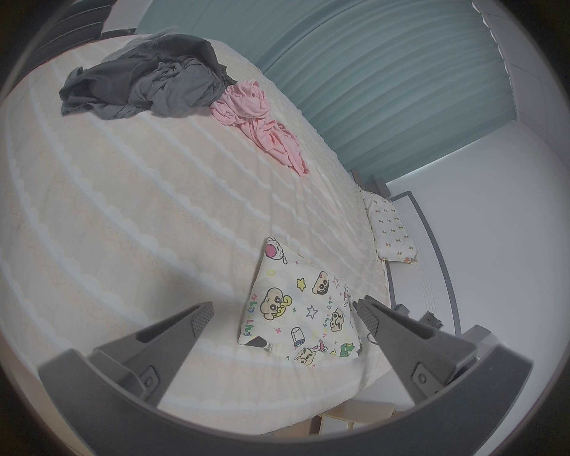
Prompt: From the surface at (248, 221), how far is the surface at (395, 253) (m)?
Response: 1.097m

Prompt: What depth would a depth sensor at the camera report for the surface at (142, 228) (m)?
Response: 0.142m

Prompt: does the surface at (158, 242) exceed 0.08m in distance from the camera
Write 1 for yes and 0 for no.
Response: 1

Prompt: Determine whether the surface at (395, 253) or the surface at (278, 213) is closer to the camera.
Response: the surface at (278, 213)

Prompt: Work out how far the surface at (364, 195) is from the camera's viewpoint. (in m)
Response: 1.246m

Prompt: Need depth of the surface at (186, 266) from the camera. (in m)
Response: 0.169m

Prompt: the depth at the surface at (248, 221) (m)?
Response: 0.271m

